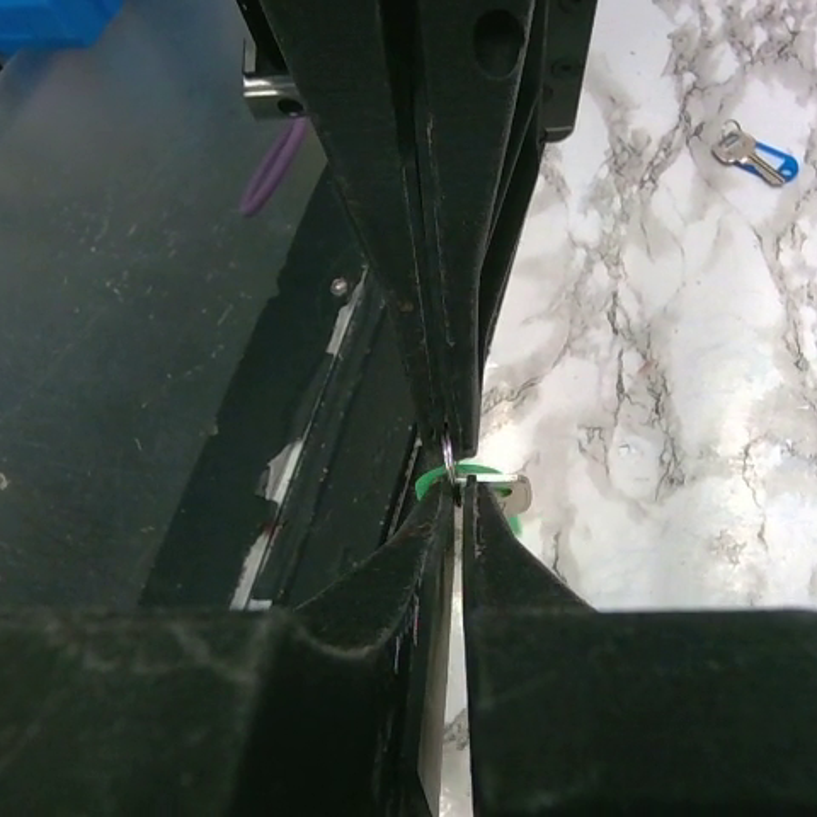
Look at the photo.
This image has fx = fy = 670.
Does the key seen at column 734, row 148 lie closer than 230 millimeters to the tips of the claw? Return JSON.
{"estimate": false}
